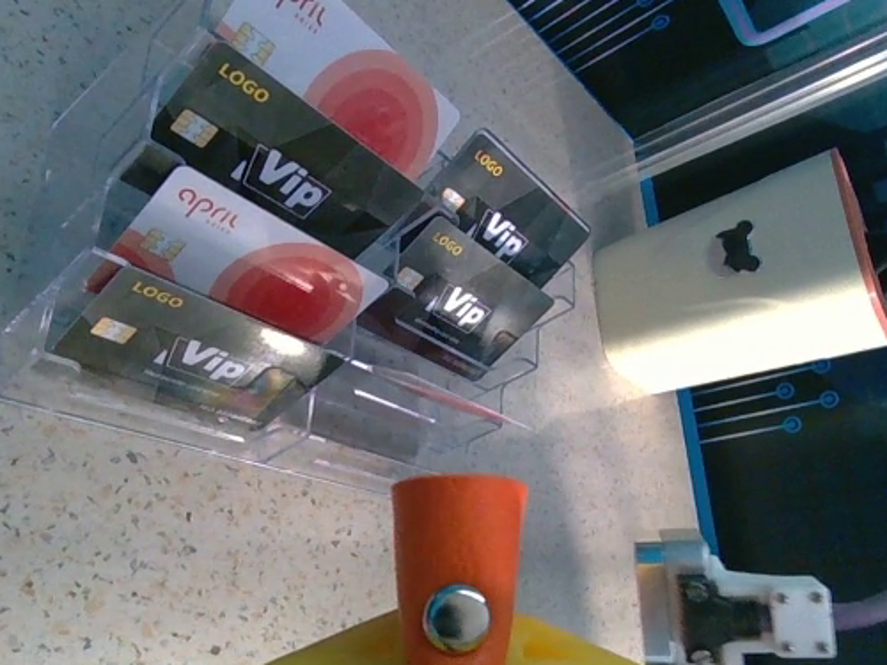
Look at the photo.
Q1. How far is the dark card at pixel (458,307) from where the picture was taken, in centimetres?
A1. Roughly 29.3 centimetres.

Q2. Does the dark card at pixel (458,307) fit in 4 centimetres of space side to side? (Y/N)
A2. N

